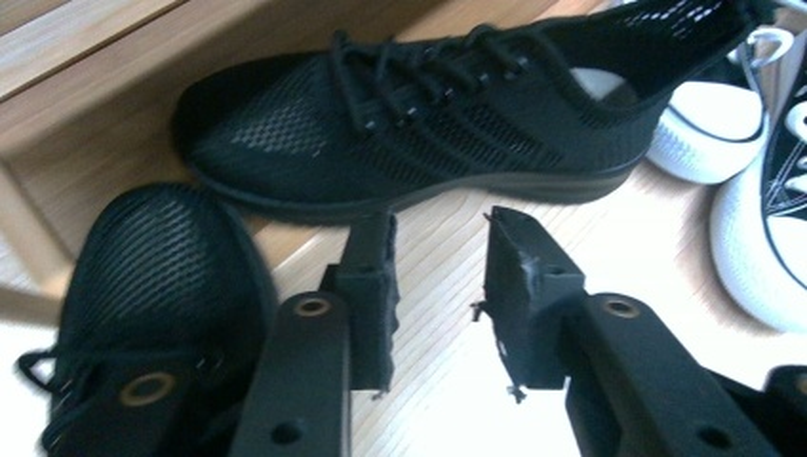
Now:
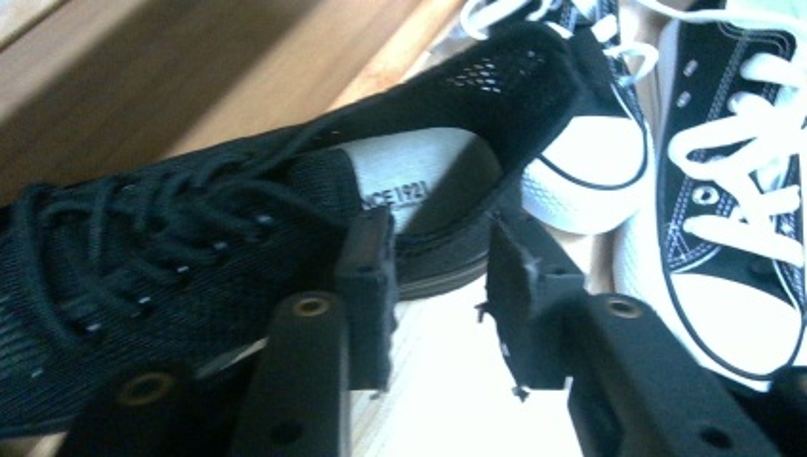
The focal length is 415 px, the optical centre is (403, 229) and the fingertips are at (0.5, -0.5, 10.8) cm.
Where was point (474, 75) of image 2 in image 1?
[664, 9]
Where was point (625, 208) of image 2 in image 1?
[736, 165]
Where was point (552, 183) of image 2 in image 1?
[679, 130]
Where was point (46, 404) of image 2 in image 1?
[306, 183]
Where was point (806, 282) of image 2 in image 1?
out of view
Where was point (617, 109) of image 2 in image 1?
[742, 82]
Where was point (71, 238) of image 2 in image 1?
[355, 70]
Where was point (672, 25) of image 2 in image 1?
[804, 33]
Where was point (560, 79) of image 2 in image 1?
[731, 18]
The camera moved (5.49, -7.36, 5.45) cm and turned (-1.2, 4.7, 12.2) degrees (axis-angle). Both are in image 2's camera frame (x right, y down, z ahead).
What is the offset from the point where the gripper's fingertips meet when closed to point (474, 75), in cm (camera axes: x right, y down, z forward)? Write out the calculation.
Match in image 1: (664, 9)
Lens distortion: small
Without the rotation = (664, 9) rotated by (1.2, -4.7, -12.2) degrees = (571, -38)
Parallax in y = -38 - 75 = -113 px
Pixels from centre = -38 - 229 = -267 px
Depth = (focal length * move down - pixels from centre * move ahead) / parallax = (415 * (-7.36) - (-267) * 5.45) / (-113) = (-3054.4 - (-1455.15)) / (-113) = -1599.25 / (-113) = 14.2 cm
Right of the camera = (x - centre x) * depth / focal length = (474 - 403) * 14.2 / 415 = 2.4 cm
Down from the camera = (y - centre y) * depth / focal length = (75 - 229) * 14.2 / 415 = -5.3 cm
From the fingertips = (right, down, depth) - fingertips = (2.4, -5.3, 14.2) - (0.5, -0.5, 10.8) = (1.9, -4.8, 3.4) cm
Between the fingers? no
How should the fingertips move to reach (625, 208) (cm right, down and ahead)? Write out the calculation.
Match in image 1: (736, 165)
Lens distortion: small
Without the rotation = (736, 165) rotated by (1.2, -4.7, -12.2) degrees = (665, 98)
Parallax in y = 98 - 208 = -110 px
Pixels from centre = 98 - 229 = -131 px
Depth = (focal length * move down - pixels from centre * move ahead) / parallax = (415 * (-7.36) - (-131) * 5.45) / (-110) = (-3054.4 - (-713.95)) / (-110) = -2340.45 / (-110) = 21.3 cm
Right of the camera = (x - centre x) * depth / focal length = (625 - 403) * 21.3 / 415 = 11.4 cm
Down from the camera = (y - centre y) * depth / focal length = (208 - 229) * 21.3 / 415 = -1.1 cm
From the fingertips = (right, down, depth) - fingertips = (11.4, -1.1, 21.3) - (0.5, -0.5, 10.8) = (10.9, -0.6, 10.5) cm
Between the fingers? no
